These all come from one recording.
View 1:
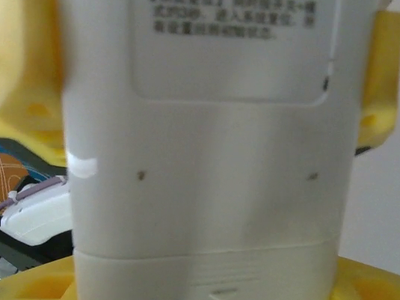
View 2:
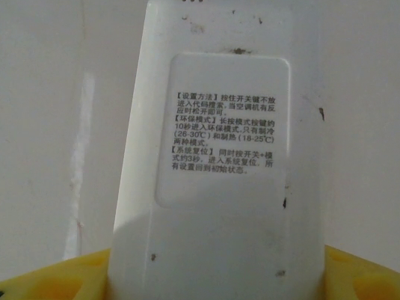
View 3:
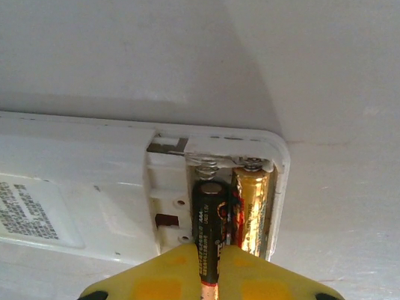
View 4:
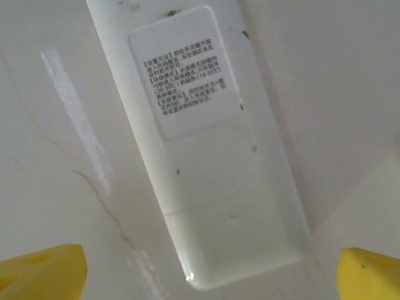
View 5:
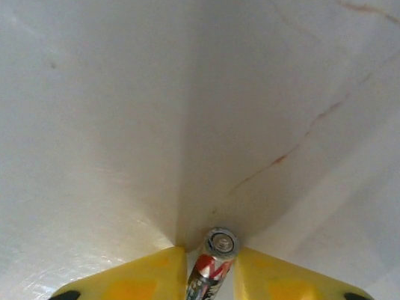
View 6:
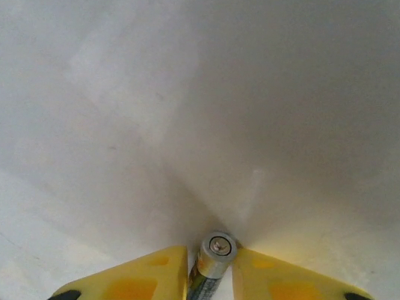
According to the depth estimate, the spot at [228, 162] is 7.1 cm from the camera.
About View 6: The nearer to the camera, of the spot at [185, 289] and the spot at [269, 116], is the spot at [269, 116].
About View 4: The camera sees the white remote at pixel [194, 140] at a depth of 10.7 cm.
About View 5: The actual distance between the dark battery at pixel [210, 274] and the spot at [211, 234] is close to 1.2 cm.
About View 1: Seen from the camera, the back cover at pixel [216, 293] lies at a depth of 5.8 cm.
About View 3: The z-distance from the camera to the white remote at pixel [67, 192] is 8.4 cm.
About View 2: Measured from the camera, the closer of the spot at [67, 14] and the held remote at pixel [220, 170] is the held remote at pixel [220, 170].
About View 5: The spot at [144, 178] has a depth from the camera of 7.1 cm.
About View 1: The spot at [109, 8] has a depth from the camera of 4.6 cm.
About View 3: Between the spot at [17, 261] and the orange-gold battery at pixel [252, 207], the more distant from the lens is the spot at [17, 261].
